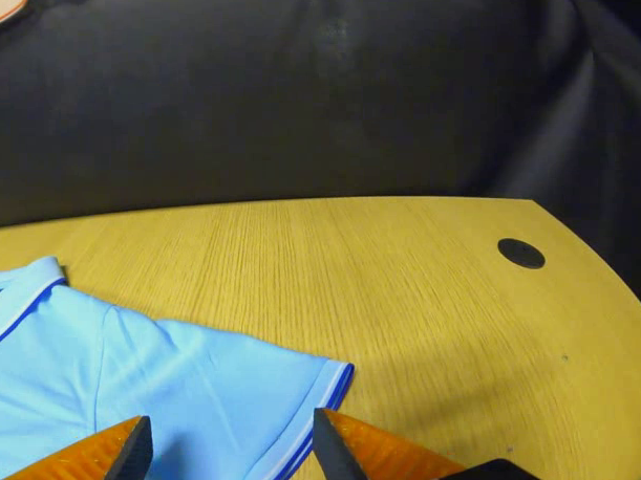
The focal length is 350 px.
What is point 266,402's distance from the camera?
16.4 cm

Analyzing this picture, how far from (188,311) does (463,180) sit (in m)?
0.433

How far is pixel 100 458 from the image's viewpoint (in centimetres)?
7.3

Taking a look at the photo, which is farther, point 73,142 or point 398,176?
point 398,176

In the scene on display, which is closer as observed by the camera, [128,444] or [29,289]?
[128,444]

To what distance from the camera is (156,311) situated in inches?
9.16

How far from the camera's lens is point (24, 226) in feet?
1.142

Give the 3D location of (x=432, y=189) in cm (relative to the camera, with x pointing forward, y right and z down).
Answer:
(47.0, 16.8, -8.5)

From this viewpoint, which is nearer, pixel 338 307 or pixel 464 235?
pixel 338 307

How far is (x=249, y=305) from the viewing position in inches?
9.81

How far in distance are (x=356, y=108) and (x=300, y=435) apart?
0.375m

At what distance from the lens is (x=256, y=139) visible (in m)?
0.374

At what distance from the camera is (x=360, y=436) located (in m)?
0.111

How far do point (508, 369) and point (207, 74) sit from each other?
414 millimetres

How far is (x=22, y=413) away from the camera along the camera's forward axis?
11.7 centimetres

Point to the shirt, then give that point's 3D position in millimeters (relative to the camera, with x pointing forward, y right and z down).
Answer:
[29, 389], at (135, -183, 111)

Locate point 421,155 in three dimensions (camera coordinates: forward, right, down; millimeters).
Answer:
(432, 142, -129)

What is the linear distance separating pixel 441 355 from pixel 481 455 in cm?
8.7

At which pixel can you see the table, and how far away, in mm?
(419,304), 262 mm
